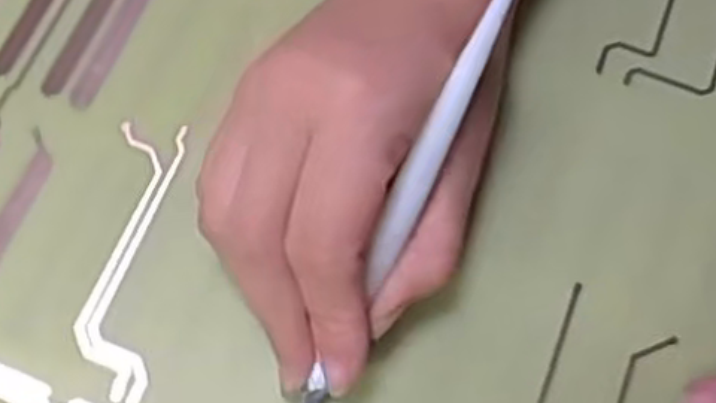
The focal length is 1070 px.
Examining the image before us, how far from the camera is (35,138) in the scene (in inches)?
13.36

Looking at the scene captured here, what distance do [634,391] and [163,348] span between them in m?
0.141

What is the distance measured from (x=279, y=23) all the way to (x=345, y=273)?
0.397ft

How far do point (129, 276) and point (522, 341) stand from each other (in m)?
0.121

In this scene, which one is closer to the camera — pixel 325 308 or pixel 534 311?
pixel 325 308

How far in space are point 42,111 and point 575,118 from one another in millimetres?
175

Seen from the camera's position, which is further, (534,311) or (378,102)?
(534,311)

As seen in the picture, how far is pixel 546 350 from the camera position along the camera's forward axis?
0.329 meters

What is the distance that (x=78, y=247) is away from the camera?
0.327m

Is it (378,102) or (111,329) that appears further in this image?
(111,329)

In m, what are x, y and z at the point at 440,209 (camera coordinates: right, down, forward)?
(0.023, 0.002, 0.305)

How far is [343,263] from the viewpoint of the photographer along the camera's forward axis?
0.282 m

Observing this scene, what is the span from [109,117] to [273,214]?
0.091m

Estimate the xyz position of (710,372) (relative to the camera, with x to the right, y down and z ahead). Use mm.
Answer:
(105, 51, 330)

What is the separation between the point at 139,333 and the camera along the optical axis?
318 millimetres

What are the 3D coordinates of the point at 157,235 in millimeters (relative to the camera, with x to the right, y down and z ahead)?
(-62, 10, 328)

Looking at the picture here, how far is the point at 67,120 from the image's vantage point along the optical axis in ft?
1.124

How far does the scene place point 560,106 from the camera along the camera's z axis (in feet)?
1.169

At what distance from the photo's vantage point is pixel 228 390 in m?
0.315

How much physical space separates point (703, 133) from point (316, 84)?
0.147 metres

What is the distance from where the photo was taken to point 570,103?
358 mm
